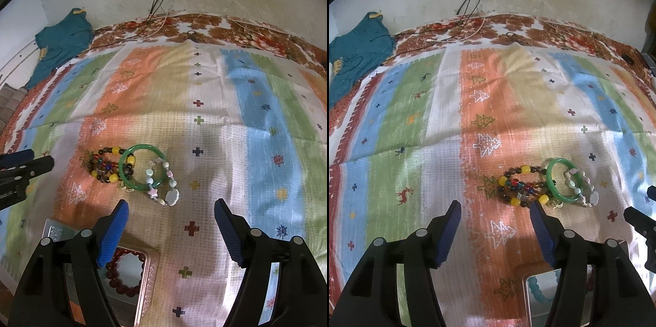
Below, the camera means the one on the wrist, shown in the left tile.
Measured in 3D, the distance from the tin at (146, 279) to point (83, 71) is 611 millimetres.
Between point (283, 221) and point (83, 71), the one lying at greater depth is point (83, 71).
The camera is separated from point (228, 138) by 228 millimetres.
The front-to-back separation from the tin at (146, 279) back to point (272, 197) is 72 millimetres.
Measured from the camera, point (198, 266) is 152 millimetres away.
